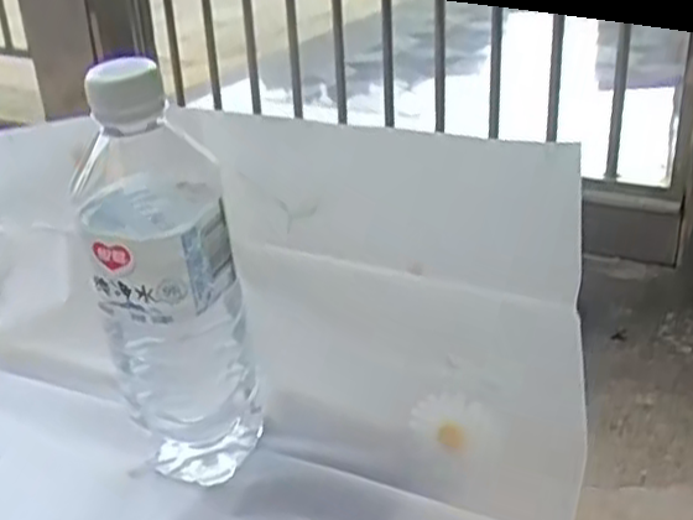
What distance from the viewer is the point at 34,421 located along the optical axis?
474 mm

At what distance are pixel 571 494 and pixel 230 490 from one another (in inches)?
6.50

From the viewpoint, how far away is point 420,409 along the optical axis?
0.42 metres

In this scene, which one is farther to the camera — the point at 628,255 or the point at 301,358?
the point at 628,255

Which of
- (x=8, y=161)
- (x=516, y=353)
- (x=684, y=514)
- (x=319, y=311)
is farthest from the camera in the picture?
(x=684, y=514)

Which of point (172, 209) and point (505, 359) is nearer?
point (505, 359)

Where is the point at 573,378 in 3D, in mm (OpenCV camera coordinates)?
(97, 50, 372)

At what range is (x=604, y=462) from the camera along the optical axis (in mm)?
1208

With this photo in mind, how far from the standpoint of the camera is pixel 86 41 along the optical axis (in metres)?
2.29

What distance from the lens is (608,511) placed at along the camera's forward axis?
44.49 inches

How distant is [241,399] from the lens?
0.47 meters

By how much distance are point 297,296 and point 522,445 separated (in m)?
0.13

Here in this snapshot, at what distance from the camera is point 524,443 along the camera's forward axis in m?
0.40

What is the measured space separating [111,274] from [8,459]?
13.3 cm

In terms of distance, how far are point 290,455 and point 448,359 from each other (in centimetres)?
10.5

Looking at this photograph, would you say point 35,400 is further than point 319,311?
Yes

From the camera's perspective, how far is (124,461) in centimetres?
45.8

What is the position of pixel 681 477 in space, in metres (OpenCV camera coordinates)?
(0.450, 0.292, 1.177)

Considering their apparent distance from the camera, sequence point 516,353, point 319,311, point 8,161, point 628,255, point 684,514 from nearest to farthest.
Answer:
point 516,353 < point 319,311 < point 8,161 < point 684,514 < point 628,255

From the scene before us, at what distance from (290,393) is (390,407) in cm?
5.9

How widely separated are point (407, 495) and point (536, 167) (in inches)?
6.70

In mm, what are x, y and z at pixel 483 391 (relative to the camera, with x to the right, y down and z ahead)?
(64, 62, 406)

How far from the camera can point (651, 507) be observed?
114.2 centimetres
